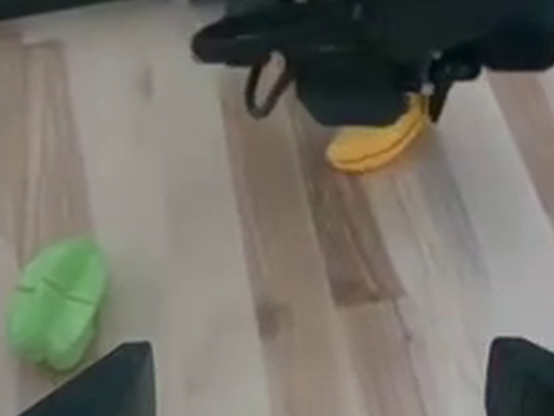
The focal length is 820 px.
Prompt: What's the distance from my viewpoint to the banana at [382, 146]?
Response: About 19.6 in.

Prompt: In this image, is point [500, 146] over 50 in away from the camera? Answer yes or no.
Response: No.

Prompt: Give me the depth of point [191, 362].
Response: About 17.2 in.

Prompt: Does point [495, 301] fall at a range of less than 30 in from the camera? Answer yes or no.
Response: Yes.

